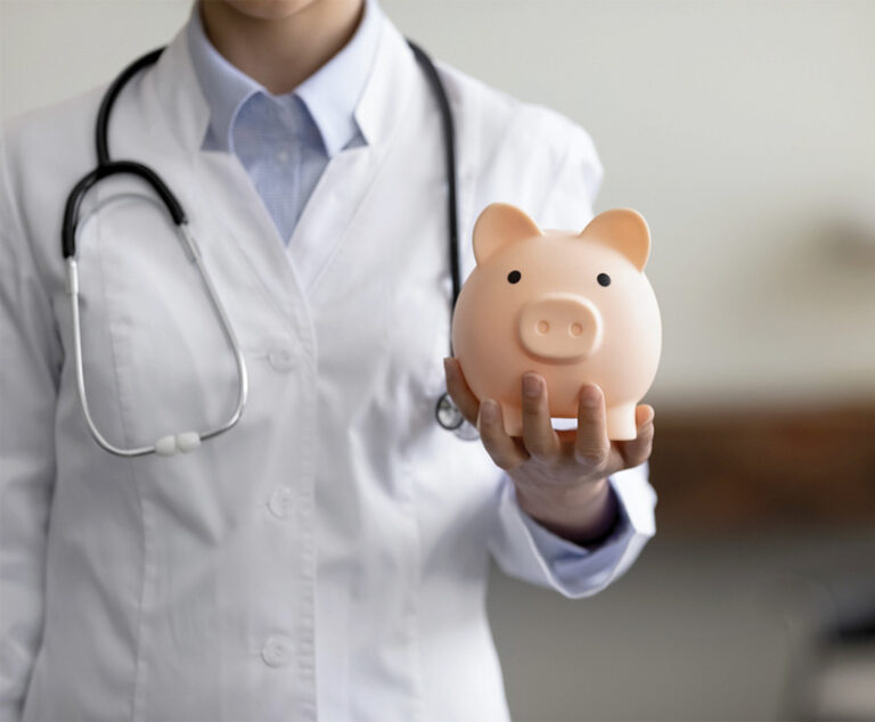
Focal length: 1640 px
Let me check the distance from the stethoscope at pixel (191, 253) to the pink piggy bank at pixel (559, 314). Answer in mm.
Answer: 264
60 millimetres of clearance, enough for the pink piggy bank? Write 1 for yes and 0 for no.
Answer: 0
What depth does the camera see the pink piggy bank at (mm)?
Answer: 867
Depth estimate for the stethoscope, please. Answer in mm.
Answer: 1013
Is the width of the stethoscope above 200 millimetres? Write 1 for yes and 0 for no.
Answer: 1
